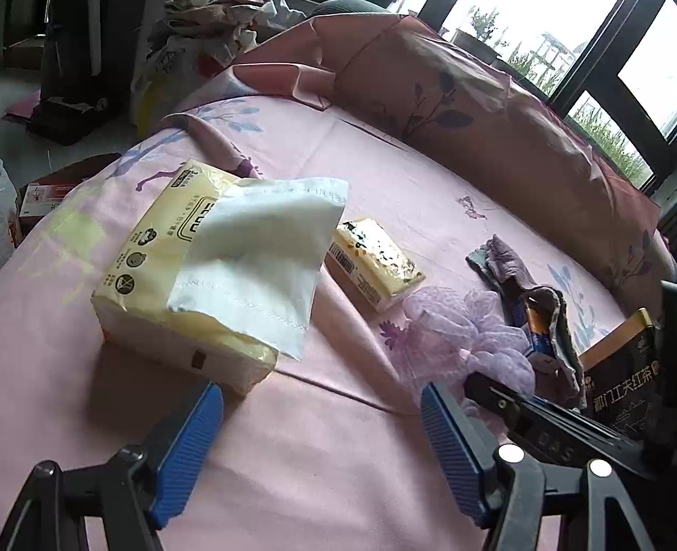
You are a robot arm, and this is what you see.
1. Where along the depth axis is the spot at 357,423, counting from the camera, in cm? Answer in JSON.
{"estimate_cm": 18.6}
2. Depth to the spot at 212,529, please. [cm] Answer in JSON.
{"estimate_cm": 11.4}
3. Depth reading at the spot at 163,226, in cm? Answer in JSON.
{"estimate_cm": 14.4}
4. From the camera's point of view, is the spot at 229,379 or the spot at 358,401 farther away? Answer in JSON.
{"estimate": "spot at 358,401"}
5. Do you think the spot at 351,289 or the spot at 205,70 is closer to the camera? Answer in JSON.
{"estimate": "spot at 351,289"}
6. The spot at 229,379 and the spot at 205,70: distance, in cm? Answer in JSON.
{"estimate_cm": 48.7}
7. Estimate the true distance between the spot at 358,401 and the spot at 212,529. [cm] Answer in JSON.
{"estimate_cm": 11.7}
